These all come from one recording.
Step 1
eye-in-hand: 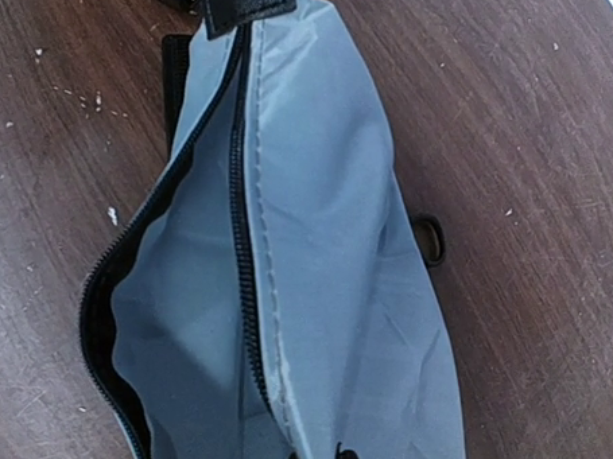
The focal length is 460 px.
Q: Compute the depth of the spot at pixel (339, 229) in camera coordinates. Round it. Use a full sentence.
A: The spot at pixel (339, 229) appears at a camera distance of 0.09 metres.
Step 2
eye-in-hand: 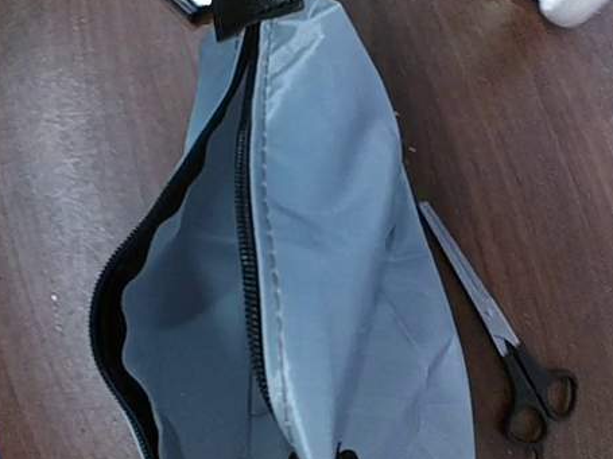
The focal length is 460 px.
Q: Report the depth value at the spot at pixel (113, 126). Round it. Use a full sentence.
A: The distance between the camera and the spot at pixel (113, 126) comes out to 0.23 metres.
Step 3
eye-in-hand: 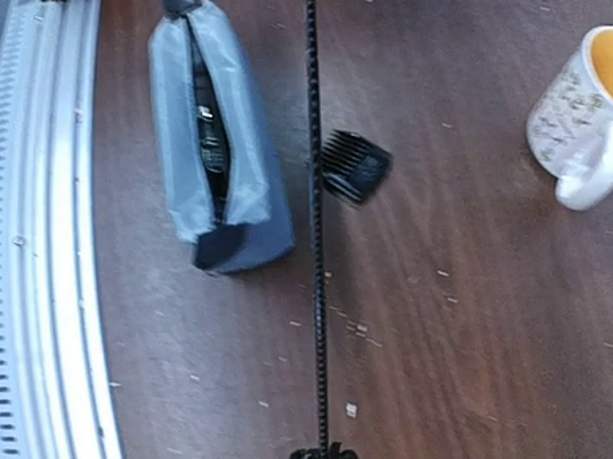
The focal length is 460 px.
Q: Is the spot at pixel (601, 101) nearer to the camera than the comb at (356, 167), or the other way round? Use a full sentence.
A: Of the comb at (356, 167) and the spot at pixel (601, 101), the shallower in depth is the spot at pixel (601, 101).
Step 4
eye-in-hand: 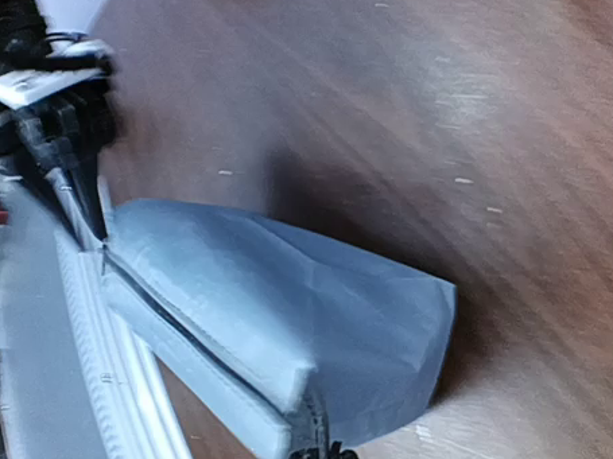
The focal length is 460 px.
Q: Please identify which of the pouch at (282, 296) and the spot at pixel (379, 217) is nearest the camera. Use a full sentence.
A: Looking at the pouch at (282, 296) and the spot at pixel (379, 217), the camera sits closer to the pouch at (282, 296).
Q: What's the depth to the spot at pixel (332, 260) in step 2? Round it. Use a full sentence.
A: The camera is separated from the spot at pixel (332, 260) in step 2 by 0.08 metres.
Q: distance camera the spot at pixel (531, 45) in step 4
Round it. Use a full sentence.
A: The estimated depth of the spot at pixel (531, 45) in step 4 from the camera is 0.19 metres.
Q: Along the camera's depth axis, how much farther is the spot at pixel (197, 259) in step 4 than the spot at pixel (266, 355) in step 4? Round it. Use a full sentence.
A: The spot at pixel (197, 259) in step 4 is farther from the camera than the spot at pixel (266, 355) in step 4 by 0.04 metres.
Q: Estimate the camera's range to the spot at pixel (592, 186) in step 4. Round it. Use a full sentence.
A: The spot at pixel (592, 186) in step 4 sits 0.17 metres from the camera.
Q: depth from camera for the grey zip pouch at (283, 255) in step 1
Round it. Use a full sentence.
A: Relative to the camera, the grey zip pouch at (283, 255) in step 1 sits at a depth of 0.08 metres.
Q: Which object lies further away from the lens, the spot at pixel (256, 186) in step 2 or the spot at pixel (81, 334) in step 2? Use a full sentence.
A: Between the spot at pixel (256, 186) in step 2 and the spot at pixel (81, 334) in step 2, the object deeper in the scene is the spot at pixel (81, 334) in step 2.
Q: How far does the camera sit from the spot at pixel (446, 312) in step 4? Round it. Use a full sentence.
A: Looking through the camera, the spot at pixel (446, 312) in step 4 is about 0.18 metres away.
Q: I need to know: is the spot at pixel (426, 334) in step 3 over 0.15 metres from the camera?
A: yep
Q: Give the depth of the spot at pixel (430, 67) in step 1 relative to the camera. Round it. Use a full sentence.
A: The spot at pixel (430, 67) in step 1 appears at a camera distance of 0.28 metres.
